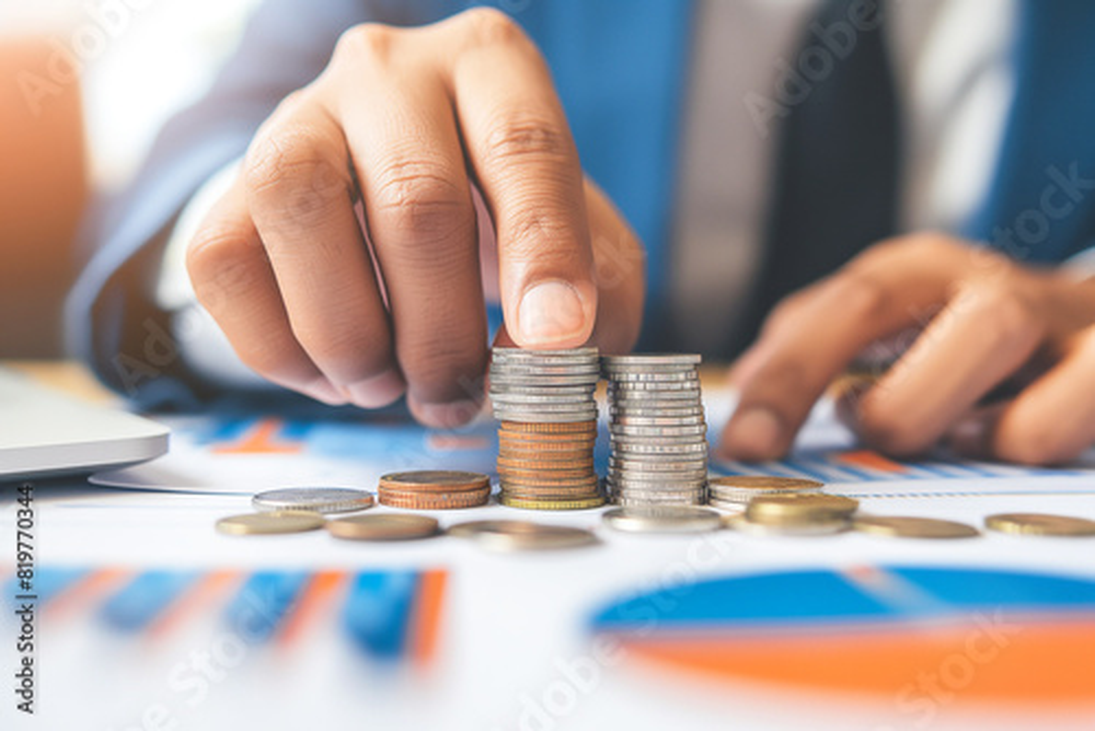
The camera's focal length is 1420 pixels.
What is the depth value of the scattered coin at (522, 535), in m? around 0.249 metres
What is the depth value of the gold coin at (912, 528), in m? around 0.260 metres
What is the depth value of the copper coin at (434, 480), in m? around 0.291 metres
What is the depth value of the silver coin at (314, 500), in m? around 0.279 metres
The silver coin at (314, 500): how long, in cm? around 2.4 centimetres
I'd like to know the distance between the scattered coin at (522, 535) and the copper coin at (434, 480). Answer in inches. around 1.8 inches
